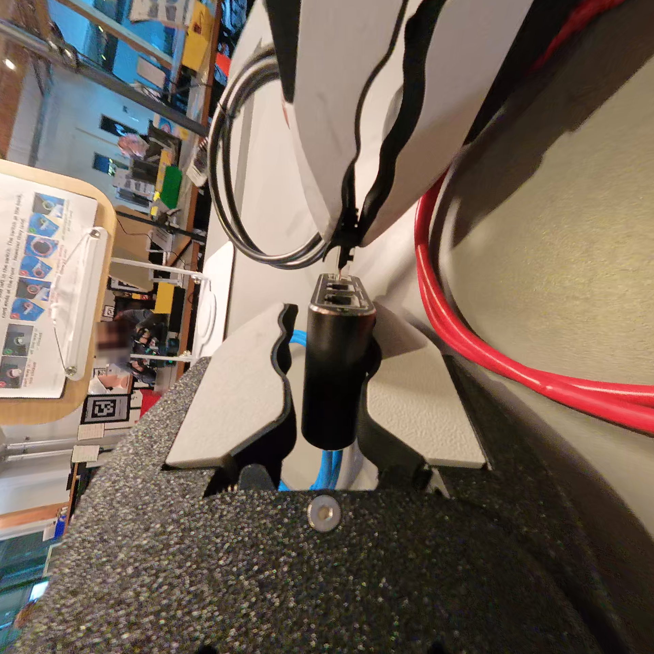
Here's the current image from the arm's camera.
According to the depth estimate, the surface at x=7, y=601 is 4.27 m from the camera.
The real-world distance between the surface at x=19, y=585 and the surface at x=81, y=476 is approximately 1.86 m.
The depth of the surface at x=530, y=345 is 0.10 m.
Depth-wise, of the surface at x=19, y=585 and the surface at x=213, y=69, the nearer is the surface at x=213, y=69.
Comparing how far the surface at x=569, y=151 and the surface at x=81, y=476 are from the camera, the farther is the surface at x=81, y=476.
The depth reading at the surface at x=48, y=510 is 4.70 m.
